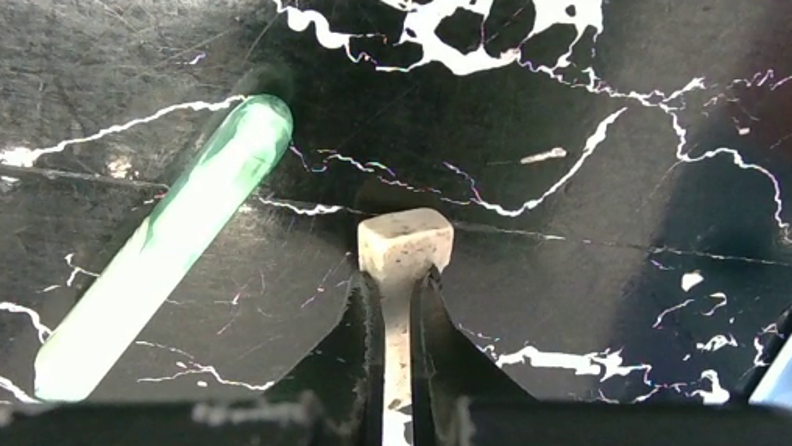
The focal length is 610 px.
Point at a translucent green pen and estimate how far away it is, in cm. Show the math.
Location: (250, 142)
Edge pixels: (138, 231), (187, 271)
Size in the image = √((187 − 138)² + (271 − 231)²) = 63 px
Real size ≈ 1.3 cm
Distance from the camera = focal length × real size ÷ size in the image = 610 × 1.3 ÷ 63 = 12.6 cm
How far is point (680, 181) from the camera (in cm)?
15.8
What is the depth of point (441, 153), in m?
0.14
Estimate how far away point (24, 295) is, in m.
0.15
